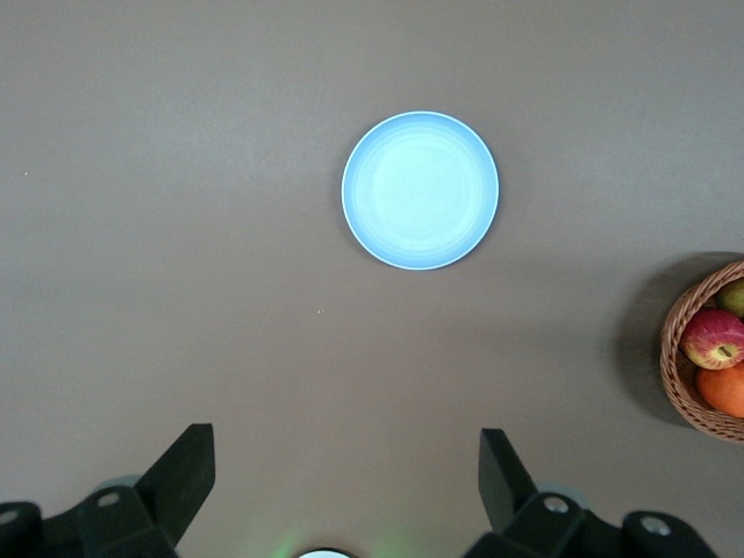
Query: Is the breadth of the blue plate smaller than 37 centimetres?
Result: yes
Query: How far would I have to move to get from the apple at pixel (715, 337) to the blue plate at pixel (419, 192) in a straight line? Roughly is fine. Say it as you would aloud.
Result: forty centimetres
